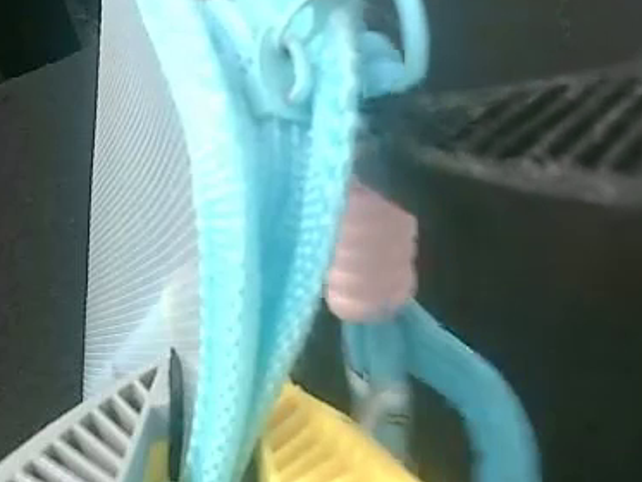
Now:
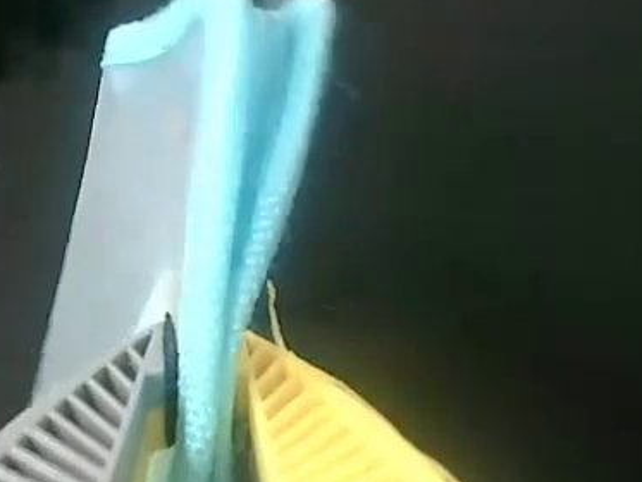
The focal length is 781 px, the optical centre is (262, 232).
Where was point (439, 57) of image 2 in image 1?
hidden
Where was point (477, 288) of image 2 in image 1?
hidden
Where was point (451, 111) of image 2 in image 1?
hidden
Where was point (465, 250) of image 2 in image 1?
hidden
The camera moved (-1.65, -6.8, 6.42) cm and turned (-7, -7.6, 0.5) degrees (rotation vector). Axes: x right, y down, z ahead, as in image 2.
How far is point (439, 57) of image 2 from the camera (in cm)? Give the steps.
Same point in image 1: hidden, so can't triangulate
Depth by eye ~ 36.1 cm
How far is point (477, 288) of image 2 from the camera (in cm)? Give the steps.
Same point in image 1: hidden, so can't triangulate
Depth by eye ~ 28.6 cm
